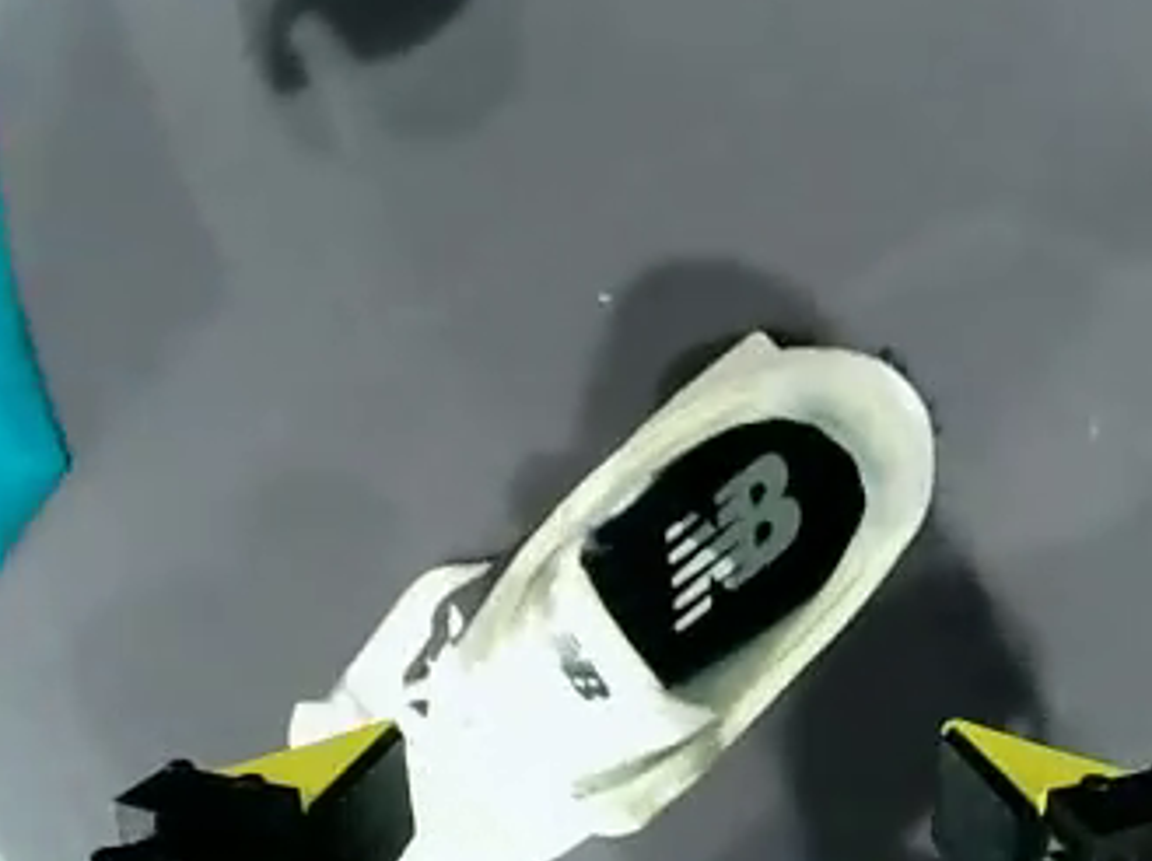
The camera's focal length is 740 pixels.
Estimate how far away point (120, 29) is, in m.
0.293
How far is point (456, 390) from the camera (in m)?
0.280
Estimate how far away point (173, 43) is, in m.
0.289
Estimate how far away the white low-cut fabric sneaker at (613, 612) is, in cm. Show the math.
Real span ≈ 7.6 cm
Opposite edges: (546, 520), (718, 754)
Apparent span = √((718 - 546)² + (754 - 520)²) = 290 px
Distance from the camera = focal length · real span / apparent span = 740 · 7.6 / 290 = 19.4 cm
